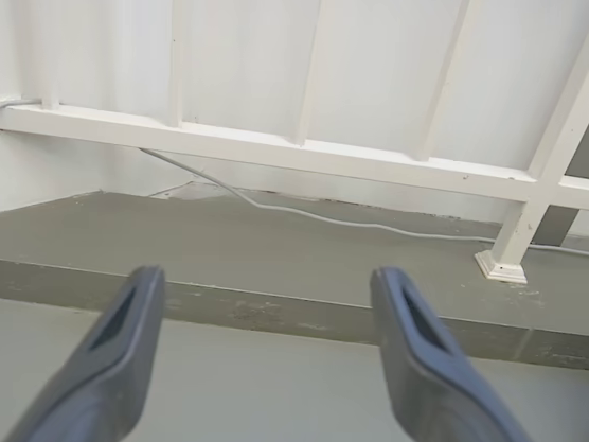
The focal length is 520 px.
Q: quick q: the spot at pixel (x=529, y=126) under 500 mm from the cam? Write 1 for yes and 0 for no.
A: 0
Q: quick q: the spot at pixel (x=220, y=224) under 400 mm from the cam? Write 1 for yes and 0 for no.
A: 0
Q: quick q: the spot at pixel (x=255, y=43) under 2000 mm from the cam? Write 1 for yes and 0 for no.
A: 1
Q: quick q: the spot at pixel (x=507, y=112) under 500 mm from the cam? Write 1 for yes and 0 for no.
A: 0
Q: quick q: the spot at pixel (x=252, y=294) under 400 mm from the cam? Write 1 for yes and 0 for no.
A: 0
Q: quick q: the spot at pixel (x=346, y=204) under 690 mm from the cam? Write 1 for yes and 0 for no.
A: 0
